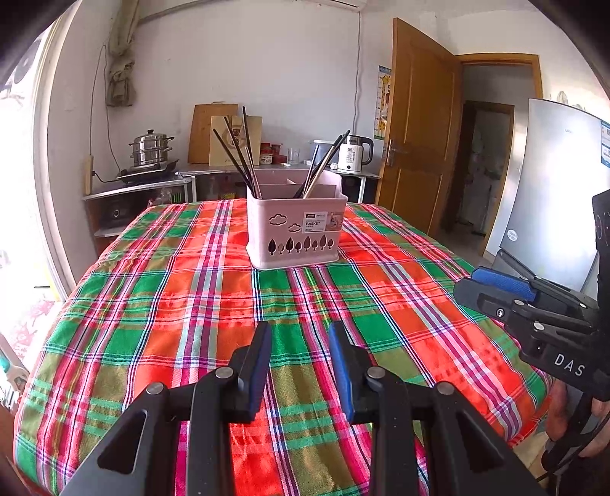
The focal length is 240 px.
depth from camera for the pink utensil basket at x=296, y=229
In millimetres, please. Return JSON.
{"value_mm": 343}

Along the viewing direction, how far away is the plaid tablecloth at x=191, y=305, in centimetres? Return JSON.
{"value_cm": 26.5}

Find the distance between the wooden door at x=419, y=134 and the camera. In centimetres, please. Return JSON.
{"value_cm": 129.1}

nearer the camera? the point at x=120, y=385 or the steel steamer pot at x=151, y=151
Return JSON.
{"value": "point at x=120, y=385"}

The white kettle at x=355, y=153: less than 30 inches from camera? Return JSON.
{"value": false}

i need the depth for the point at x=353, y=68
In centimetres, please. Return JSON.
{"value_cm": 129.6}

